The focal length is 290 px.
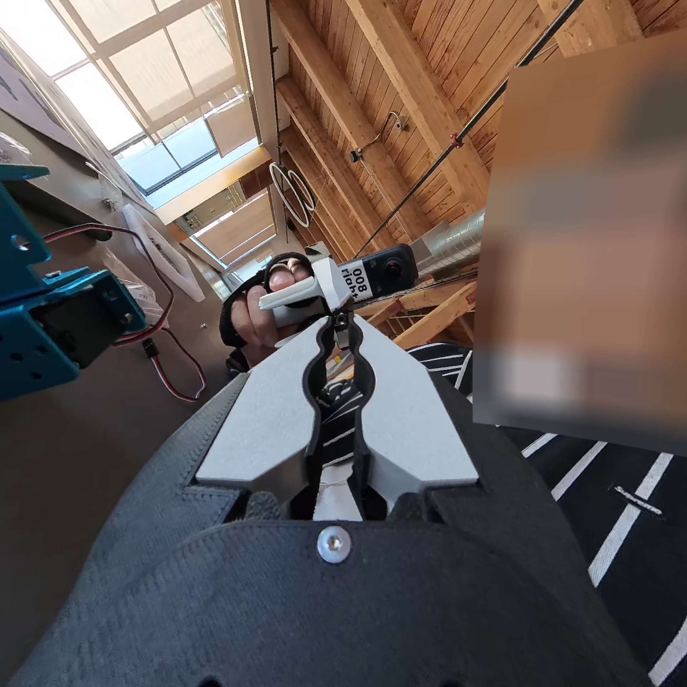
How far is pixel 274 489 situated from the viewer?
0.07 meters

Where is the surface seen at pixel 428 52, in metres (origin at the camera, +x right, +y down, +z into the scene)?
(0.728, -2.493, 2.469)

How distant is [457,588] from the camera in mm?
45

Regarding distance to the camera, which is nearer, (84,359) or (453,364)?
(84,359)

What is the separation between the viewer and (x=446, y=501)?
0.06 metres

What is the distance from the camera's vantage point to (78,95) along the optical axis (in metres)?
3.40

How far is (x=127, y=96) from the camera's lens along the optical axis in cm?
371.2

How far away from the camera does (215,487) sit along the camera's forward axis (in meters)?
0.06

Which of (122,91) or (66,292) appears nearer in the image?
(66,292)

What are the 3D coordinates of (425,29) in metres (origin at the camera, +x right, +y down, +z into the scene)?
(0.678, -2.590, 2.380)

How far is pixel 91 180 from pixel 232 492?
0.49 meters

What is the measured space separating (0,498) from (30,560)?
2.1 cm

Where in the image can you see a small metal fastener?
(341, 322)

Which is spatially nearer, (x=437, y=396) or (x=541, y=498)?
(x=541, y=498)

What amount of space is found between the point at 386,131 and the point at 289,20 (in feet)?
5.69

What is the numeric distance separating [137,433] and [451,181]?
10.557ft

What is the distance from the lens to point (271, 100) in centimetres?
458.2

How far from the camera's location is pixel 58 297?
8.7 cm
